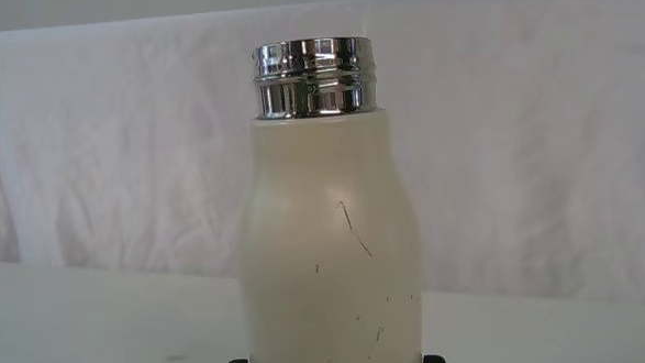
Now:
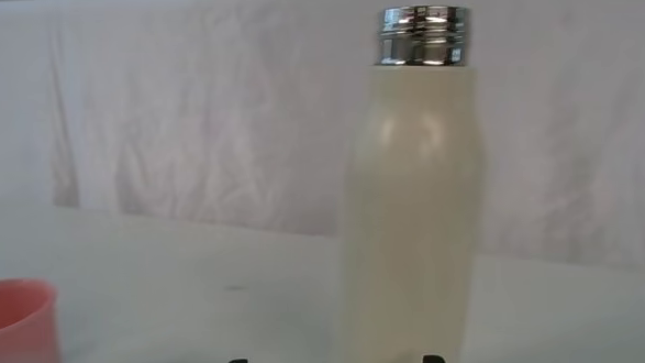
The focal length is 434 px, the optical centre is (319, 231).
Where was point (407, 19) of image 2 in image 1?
[288, 58]
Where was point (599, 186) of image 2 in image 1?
[576, 211]
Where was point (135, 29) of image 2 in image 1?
[67, 64]
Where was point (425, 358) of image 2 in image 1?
on the gripper
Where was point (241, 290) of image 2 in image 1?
[181, 359]
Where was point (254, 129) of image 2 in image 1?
[202, 166]
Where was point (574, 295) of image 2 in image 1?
[559, 340]
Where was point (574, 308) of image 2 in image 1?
[560, 358]
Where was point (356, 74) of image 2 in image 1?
hidden
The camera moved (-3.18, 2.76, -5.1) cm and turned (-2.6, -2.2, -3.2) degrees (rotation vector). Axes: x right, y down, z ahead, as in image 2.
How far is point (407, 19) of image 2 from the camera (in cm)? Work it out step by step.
In image 1: (288, 58)
Lens distortion: small
Without the rotation = (288, 58) rotated by (2.6, 2.2, 3.2) degrees = (315, 34)
Disparity in x = 315 - 407 = -92 px
Pixels from centre = 315 - 319 = -4 px
Depth = (focal length * move right - pixels from centre * move ahead) / disparity = (434 * (-3.18) - (-4) * (-5.1)) / (-92) = (-1380.12 - 20.4) / (-92) = -1400.52 / (-92) = 15.2 cm
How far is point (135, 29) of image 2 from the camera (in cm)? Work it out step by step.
In image 1: (67, 64)
Lens distortion: small
Without the rotation = (67, 64) rotated by (2.6, 2.2, 3.2) degrees = (94, 31)
Disparity in x = 94 - 135 = -41 px
Pixels from centre = 94 - 319 = -225 px
Depth = (focal length * move right - pixels from centre * move ahead) / disparity = (434 * (-3.18) - (-225) * (-5.1)) / (-41) = (-1380.12 - 1147.5) / (-41) = -2527.62 / (-41) = 61.6 cm
